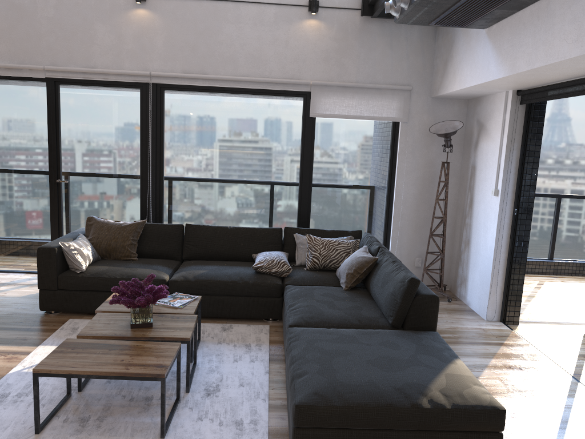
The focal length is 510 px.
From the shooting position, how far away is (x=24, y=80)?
5.12 m

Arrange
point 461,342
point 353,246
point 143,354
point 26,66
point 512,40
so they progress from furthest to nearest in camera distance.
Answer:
point 26,66
point 353,246
point 461,342
point 512,40
point 143,354

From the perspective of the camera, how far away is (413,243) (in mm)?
5511

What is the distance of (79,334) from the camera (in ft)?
9.67

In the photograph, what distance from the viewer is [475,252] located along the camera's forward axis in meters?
4.93

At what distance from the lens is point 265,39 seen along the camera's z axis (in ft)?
16.7

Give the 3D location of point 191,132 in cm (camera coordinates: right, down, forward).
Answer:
(-106, -99, 530)

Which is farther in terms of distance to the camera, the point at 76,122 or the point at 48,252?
the point at 76,122

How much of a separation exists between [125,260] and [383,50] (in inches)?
129

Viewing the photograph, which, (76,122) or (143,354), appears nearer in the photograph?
(143,354)

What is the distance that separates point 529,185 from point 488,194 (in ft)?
1.19

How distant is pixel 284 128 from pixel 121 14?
1951 millimetres

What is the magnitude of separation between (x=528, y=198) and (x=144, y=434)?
12.0 feet

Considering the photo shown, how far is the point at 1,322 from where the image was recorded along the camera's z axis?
4.02m

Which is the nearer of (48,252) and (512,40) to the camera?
(512,40)

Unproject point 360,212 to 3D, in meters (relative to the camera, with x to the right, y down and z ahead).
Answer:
(0.74, -0.16, 5.51)

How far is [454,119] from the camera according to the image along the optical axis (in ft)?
17.4

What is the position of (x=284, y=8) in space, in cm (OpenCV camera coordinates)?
(-8, -218, 506)

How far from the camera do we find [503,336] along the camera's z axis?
13.9 feet

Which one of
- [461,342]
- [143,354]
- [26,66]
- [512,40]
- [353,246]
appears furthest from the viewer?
[26,66]

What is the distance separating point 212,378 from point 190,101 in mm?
3084

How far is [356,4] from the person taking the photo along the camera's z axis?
508 centimetres

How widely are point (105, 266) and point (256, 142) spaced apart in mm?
1987
